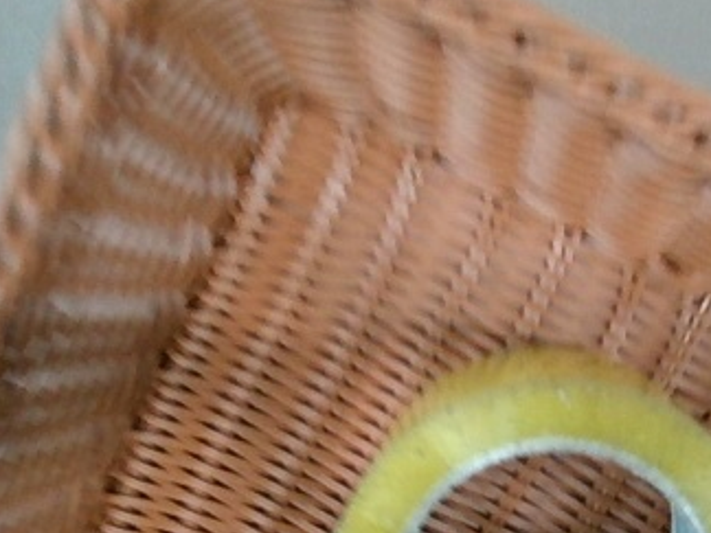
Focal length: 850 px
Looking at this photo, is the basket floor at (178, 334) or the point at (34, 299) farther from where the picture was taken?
the basket floor at (178, 334)
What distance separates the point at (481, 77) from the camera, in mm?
209 mm
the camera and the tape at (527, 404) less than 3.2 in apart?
no
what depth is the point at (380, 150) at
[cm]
25.6 cm
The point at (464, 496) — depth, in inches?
10.1 in
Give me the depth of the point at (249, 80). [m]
0.245 m
